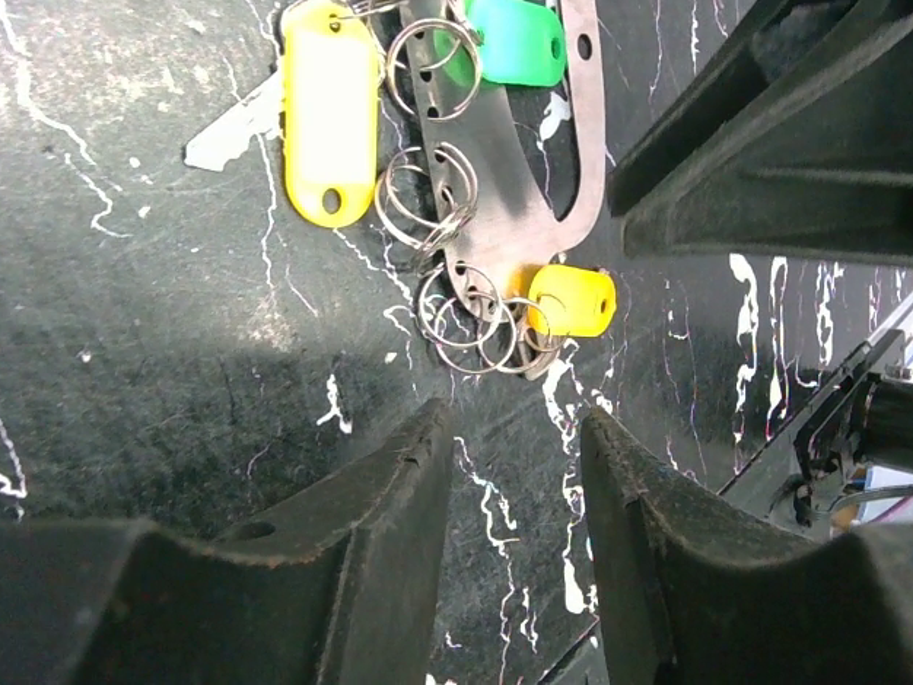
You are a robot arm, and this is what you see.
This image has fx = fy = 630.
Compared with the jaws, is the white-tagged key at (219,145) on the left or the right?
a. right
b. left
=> b
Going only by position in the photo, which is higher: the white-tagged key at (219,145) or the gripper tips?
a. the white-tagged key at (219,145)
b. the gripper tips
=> a
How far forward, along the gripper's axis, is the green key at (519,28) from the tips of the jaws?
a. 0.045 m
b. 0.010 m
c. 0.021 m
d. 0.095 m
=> d
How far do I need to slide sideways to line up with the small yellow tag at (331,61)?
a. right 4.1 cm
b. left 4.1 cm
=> b
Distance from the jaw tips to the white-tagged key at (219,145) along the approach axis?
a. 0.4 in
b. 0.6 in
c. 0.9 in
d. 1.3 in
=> d
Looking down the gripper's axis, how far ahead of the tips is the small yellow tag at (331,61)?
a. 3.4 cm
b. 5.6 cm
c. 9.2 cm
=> b
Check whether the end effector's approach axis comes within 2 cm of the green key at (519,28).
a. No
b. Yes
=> a
